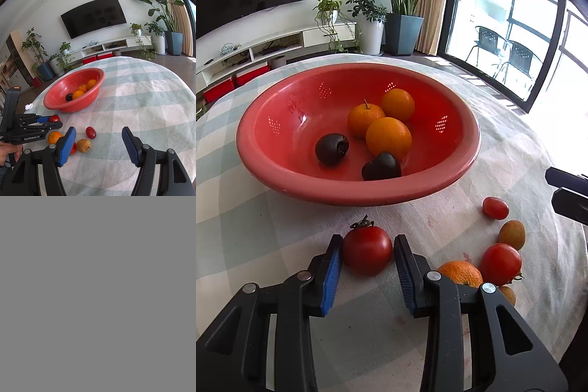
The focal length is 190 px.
(1) Okay, the red bowl near 344,196 versus the red tomato near 367,255: which one's closer to the camera?
Solution: the red bowl
(2) Range to the brown fruit near 511,234 in cm? No need to be exact.
Solution: 13 cm
(3) Distance of the orange near 460,273 from the lens in cm? No need to be exact.
Solution: 10 cm
(4) Give me the depth of the small oval tomato near 495,208. In cm, please. No need to be exact.
Solution: 15 cm
